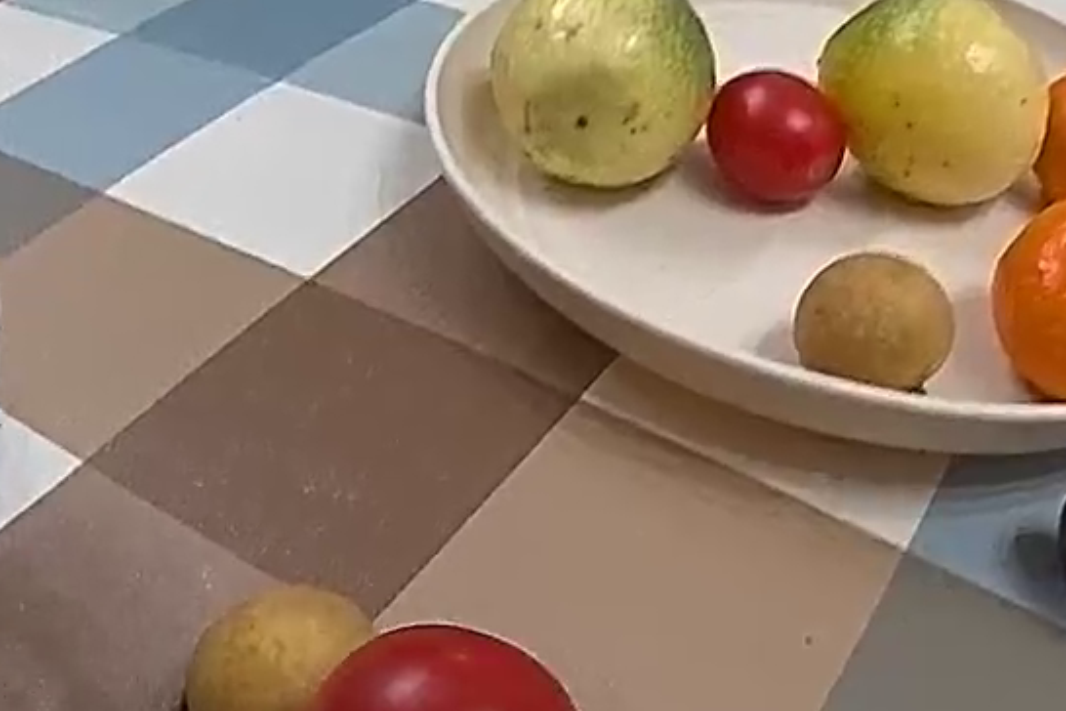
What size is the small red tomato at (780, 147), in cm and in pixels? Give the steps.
Actual span ≈ 3.0 cm
Endpoints: (731, 81), (816, 194)
Span in the image = √((816 - 731)² + (194 - 81)²) = 141 px
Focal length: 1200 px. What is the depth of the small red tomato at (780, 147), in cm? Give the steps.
Depth = focal length · actual span / span in the image = 1200 · 3.0 / 141 = 25.5 cm
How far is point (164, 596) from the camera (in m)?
0.188
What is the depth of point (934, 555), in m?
0.190
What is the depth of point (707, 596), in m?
0.186
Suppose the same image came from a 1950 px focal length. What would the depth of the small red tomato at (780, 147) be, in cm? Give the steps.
Depth = focal length · actual span / span in the image = 1950 · 3.0 / 141 = 41.5 cm
